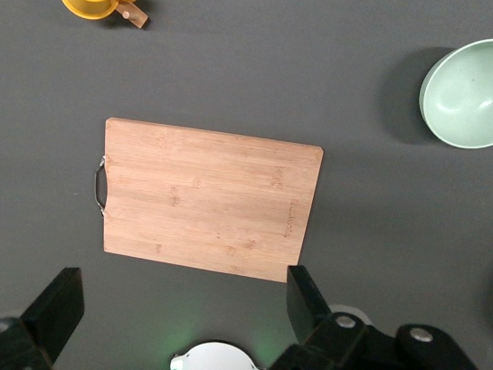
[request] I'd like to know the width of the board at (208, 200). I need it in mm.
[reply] About 327 mm.
